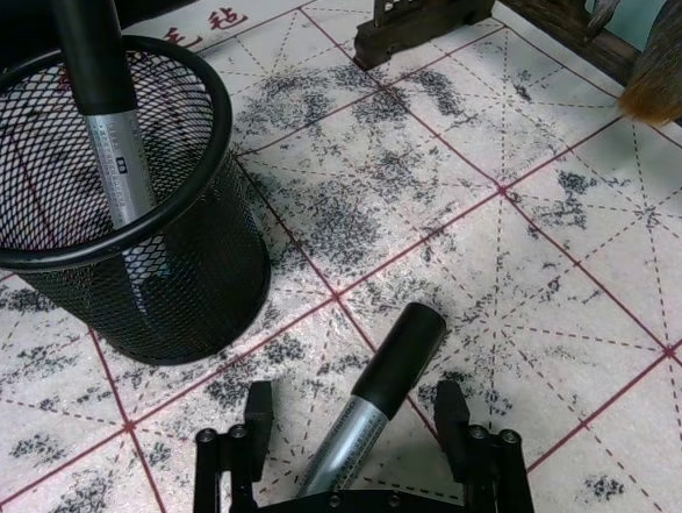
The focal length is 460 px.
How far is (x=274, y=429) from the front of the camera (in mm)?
181

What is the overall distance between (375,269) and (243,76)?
0.158m

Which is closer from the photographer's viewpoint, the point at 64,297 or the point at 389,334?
the point at 64,297

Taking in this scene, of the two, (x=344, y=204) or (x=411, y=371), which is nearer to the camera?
(x=411, y=371)

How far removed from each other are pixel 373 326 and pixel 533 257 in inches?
3.24

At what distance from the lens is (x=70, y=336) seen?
201 mm

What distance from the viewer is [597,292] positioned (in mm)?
204

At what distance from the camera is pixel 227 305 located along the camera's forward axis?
0.591 feet

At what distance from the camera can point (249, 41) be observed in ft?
0.982

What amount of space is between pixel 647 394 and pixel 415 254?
0.109m

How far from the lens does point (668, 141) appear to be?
0.246m

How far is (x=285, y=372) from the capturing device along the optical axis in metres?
0.192

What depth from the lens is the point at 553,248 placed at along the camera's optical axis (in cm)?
21.6

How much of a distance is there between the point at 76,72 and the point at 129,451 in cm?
13.8

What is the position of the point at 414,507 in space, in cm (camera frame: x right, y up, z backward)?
(1.7, -5.7, -10.4)

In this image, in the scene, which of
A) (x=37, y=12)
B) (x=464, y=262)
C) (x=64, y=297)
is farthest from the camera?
(x=37, y=12)

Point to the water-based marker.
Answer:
[385, 370]

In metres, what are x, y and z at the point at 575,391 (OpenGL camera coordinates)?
(0.094, -0.054, -0.184)
